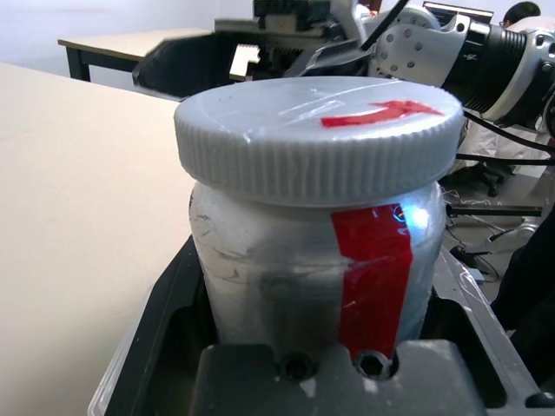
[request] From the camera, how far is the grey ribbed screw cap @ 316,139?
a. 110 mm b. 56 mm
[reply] b
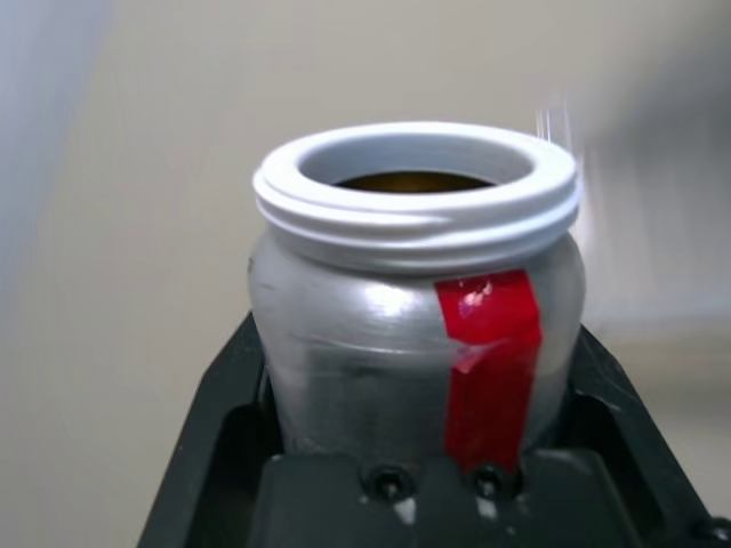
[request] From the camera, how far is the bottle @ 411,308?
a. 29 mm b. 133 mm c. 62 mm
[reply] c
